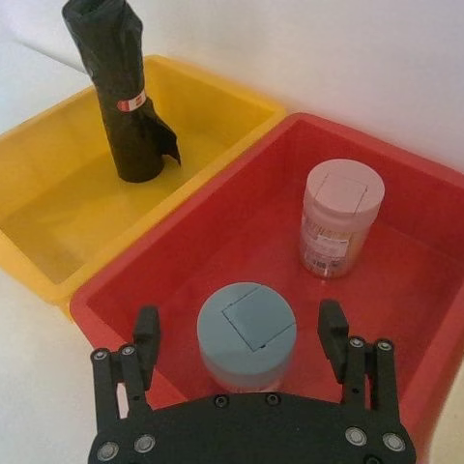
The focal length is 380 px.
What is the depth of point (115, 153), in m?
0.35
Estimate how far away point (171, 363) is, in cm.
26.2
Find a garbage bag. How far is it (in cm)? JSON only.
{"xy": [128, 107], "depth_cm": 30.5}
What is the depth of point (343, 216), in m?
0.24
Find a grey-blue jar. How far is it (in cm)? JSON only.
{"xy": [246, 349], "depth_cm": 17.9}
